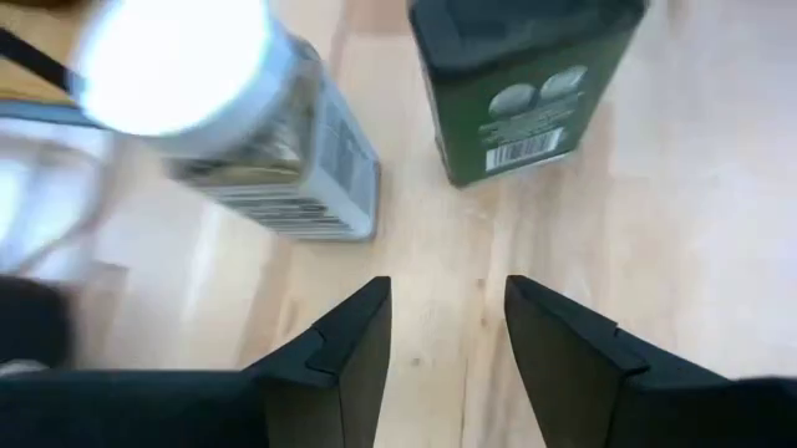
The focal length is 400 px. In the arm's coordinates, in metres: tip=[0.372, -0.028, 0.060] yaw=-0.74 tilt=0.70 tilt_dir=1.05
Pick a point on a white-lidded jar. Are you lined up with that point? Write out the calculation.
White-lidded jar: pixel (201, 81)
Going straight down, the gripper lands at: (453, 321)
Error right in the picture ≈ -0.044 m
Error up in the picture ≈ 0.037 m
Picture right, in the arm's axes = (cos(yaw), sin(yaw)) = (cos(-0.74), sin(-0.74)) = (0.738, -0.674)
Picture up, in the arm's axes = (-sin(yaw), cos(yaw)) = (0.674, 0.738)
Move = error right * picture right + error up * picture up = -0.044 * (0.738, -0.674) + 0.037 * (0.674, 0.738) = (-0.008, 0.057) m
Target = tip + move = (0.372, -0.028) + (-0.008, 0.057) = (0.364, 0.029) m
Distance to move = sqrt((-0.008)^2 + 0.057^2) = 0.058 m
Lined up (within 0.02 m)? 0.058 >= 0.02, so no
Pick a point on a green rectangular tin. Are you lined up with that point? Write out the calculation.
Green rectangular tin: pixel (521, 56)
Going straight down, the gripper lands at: (453, 321)
Error right in the picture ≈ 0.025 m
Error up in the picture ≈ 0.055 m
Picture right, in the arm's axes = (cos(yaw), sin(yaw)) = (cos(-0.74), sin(-0.74)) = (0.738, -0.674)
Picture up, in the arm's axes = (-sin(yaw), cos(yaw)) = (0.674, 0.738)
Move = error right * picture right + error up * picture up = 0.025 * (0.738, -0.674) + 0.055 * (0.674, 0.738) = (0.056, 0.024) m
Target = tip + move = (0.372, -0.028) + (0.056, 0.024) = (0.428, -0.004) m
Distance to move = sqrt(0.056^2 + 0.024^2) = 0.061 m
Lined up (within 0.02 m)? 0.061 >= 0.02, so no
